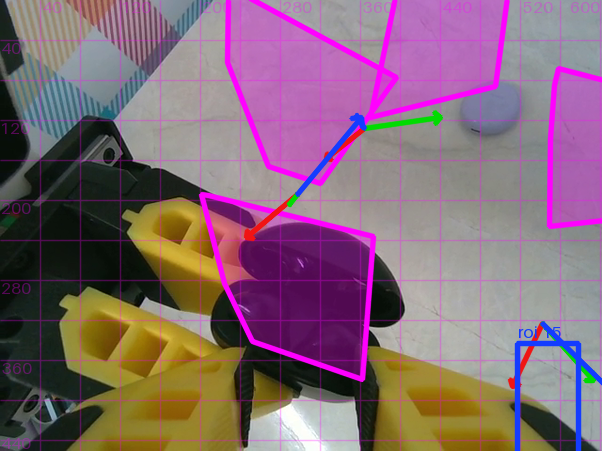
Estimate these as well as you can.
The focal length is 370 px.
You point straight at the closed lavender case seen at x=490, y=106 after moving 16.9 centimetres to the right and 2.5 centimetres up.
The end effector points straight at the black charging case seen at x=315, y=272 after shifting 0.3 centimetres to the right and 1.8 centimetres up.
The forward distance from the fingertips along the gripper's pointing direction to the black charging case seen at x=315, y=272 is 1.5 centimetres.
